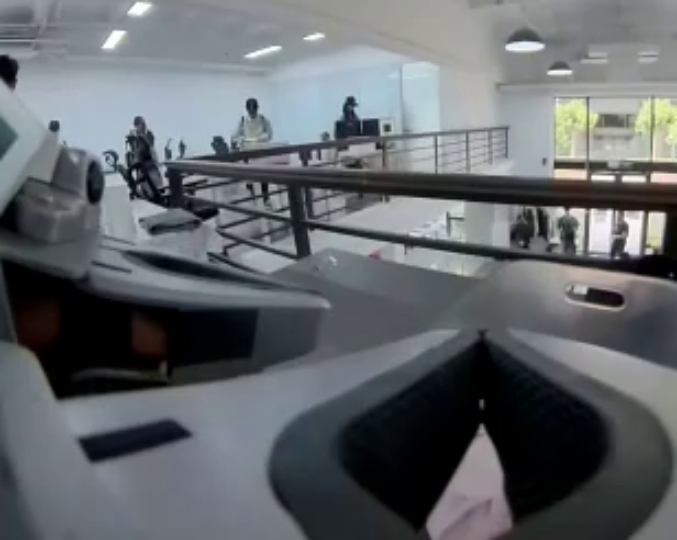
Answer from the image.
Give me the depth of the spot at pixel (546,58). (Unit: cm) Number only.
455
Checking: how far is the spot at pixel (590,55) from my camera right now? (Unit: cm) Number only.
391
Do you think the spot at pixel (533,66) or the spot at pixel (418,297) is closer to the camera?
spot at pixel (418,297)
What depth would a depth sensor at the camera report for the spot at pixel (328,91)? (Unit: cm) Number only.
574
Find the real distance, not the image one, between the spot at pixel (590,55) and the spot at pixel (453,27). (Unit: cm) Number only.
276
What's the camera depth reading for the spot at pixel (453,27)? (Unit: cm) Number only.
418
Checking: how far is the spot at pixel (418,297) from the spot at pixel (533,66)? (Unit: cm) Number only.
656
